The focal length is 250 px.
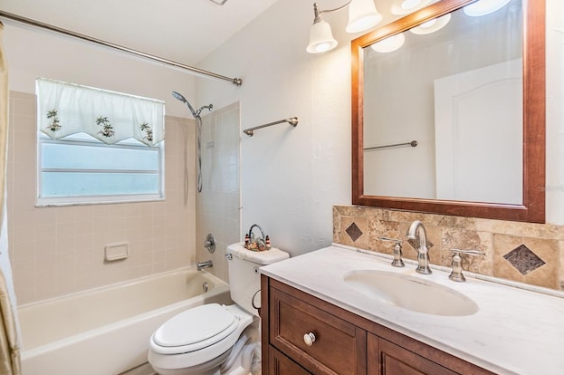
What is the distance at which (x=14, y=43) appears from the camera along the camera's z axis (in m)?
1.71

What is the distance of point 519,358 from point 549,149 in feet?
1.96

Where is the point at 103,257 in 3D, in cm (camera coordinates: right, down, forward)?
(-149, 59, 206)

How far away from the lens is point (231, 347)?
135 centimetres

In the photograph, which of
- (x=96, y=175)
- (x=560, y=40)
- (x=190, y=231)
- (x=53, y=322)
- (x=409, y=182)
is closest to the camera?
(x=560, y=40)

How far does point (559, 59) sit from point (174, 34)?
86.2 inches

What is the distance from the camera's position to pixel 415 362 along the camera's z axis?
0.55 metres

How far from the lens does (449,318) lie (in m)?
0.59

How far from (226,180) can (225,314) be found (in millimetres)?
1019

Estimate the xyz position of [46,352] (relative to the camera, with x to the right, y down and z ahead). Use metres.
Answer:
(-1.21, 0.85, 1.26)

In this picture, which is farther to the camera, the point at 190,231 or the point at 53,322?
the point at 190,231

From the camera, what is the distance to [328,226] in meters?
1.30

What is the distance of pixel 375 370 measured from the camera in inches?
24.1

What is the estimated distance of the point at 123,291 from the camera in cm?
209

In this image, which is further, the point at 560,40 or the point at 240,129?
the point at 240,129

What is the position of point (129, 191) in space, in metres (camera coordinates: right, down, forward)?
(-1.39, 0.04, 2.25)

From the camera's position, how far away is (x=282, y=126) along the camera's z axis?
154cm

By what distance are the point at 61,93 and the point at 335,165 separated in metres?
2.11

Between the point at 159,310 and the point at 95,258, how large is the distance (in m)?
0.85

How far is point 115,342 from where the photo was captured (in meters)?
1.44

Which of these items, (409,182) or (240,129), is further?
(240,129)

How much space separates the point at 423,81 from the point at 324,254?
83 centimetres

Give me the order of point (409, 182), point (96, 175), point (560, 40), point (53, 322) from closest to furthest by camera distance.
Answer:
point (560, 40) < point (409, 182) < point (53, 322) < point (96, 175)
